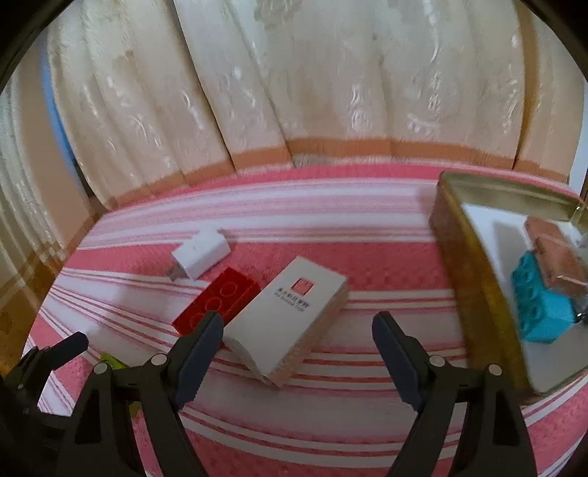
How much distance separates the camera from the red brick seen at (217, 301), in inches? 5.8 inches
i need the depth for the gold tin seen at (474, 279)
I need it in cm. 10.5 centimetres
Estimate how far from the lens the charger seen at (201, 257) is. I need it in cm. 18.4 centimetres
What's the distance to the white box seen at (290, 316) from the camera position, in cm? 12.5 centimetres
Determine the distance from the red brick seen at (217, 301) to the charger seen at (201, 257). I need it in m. 0.055 metres
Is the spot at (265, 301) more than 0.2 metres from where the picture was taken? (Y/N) N
